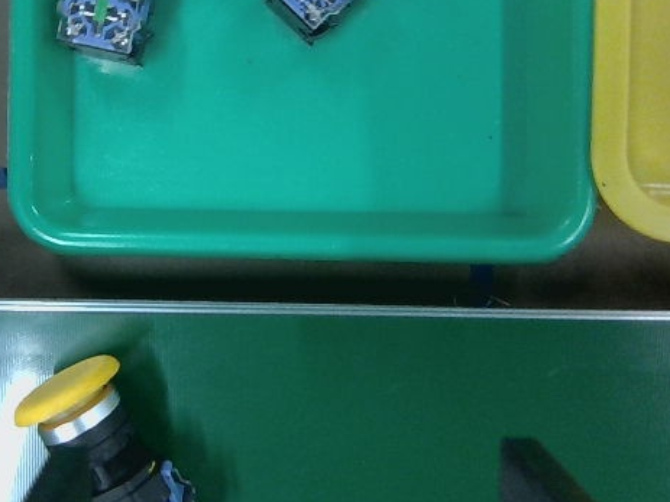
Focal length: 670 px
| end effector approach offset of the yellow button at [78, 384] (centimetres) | 7.4 |
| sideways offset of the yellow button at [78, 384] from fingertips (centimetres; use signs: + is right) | -6.8 |
